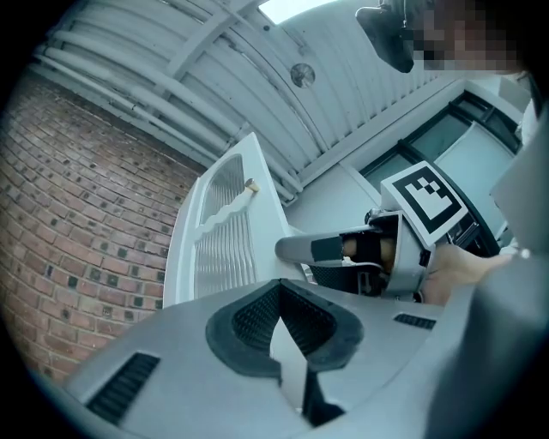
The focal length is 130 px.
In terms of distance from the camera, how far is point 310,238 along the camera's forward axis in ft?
0.387

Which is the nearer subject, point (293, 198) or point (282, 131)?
point (282, 131)

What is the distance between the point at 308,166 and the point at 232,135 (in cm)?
114.0

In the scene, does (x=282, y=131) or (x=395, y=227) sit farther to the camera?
(x=282, y=131)

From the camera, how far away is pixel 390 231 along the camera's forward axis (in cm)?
8.4

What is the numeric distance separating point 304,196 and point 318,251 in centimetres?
169.5

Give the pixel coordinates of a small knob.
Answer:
[250,186]

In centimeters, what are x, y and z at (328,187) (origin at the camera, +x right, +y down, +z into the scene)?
(65.1, -39.7, 154.1)

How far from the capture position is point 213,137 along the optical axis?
843 millimetres

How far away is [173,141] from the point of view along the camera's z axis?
0.788 meters

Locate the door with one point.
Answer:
(225, 244)

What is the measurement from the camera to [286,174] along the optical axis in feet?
4.241

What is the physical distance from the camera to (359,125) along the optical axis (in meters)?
1.336

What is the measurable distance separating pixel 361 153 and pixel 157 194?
6.615 ft

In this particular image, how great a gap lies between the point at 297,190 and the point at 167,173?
125.1cm

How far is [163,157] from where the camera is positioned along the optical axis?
2.284 feet

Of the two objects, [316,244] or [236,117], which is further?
[236,117]

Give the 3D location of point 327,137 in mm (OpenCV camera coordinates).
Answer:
(635, -1032, 1428)

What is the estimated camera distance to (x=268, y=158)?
1104 millimetres
